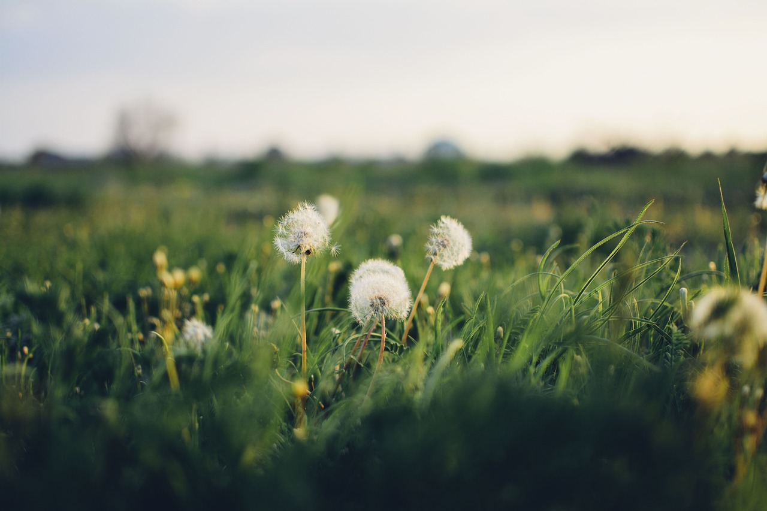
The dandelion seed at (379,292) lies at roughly 15 in from the camera.
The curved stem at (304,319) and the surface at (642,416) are 8 in apart.
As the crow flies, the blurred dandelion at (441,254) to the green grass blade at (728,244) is 8 in.
